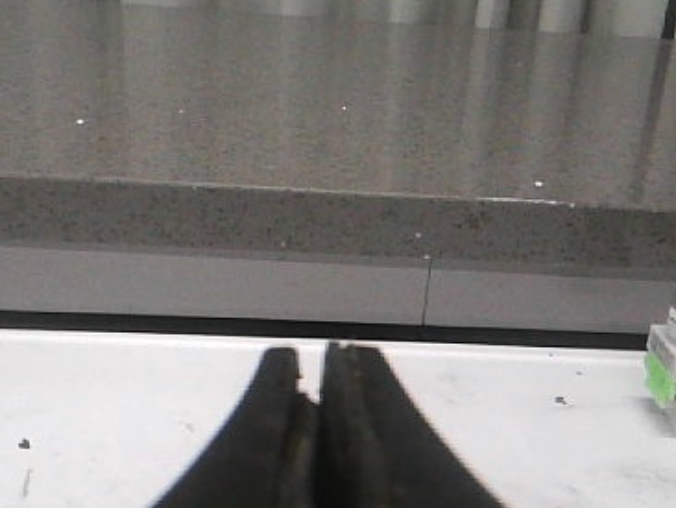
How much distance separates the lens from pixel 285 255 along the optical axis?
52.9cm

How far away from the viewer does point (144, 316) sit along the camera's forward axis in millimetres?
548

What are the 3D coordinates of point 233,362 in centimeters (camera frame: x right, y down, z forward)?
(-5.9, 6.1, 51.6)

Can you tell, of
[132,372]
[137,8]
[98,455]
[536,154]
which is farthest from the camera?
[137,8]

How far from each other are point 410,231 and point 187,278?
0.134 meters

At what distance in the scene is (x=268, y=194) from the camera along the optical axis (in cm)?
50.6

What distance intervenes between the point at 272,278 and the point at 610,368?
0.680ft

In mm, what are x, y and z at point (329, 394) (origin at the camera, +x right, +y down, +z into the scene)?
(-1, 17, 112)

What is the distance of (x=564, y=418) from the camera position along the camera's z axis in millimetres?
491

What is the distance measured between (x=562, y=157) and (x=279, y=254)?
20.9 centimetres

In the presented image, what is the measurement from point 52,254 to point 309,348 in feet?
0.519

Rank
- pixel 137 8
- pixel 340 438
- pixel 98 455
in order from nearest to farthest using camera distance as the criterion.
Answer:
pixel 340 438 < pixel 98 455 < pixel 137 8

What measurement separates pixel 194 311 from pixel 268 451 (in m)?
0.461

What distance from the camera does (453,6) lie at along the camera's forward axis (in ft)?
3.691

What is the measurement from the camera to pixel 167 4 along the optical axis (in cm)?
107.5

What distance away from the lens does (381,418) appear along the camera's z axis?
9.9cm

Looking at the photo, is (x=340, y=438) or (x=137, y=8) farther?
(x=137, y=8)

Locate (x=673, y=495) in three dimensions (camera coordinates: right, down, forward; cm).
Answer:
(15.7, 11.3, 43.6)

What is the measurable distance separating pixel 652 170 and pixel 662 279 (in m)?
0.081

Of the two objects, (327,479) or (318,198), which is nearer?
(327,479)

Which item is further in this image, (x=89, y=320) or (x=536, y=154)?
(x=536, y=154)

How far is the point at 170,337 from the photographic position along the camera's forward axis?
536 mm

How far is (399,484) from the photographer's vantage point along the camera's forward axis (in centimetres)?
8.4
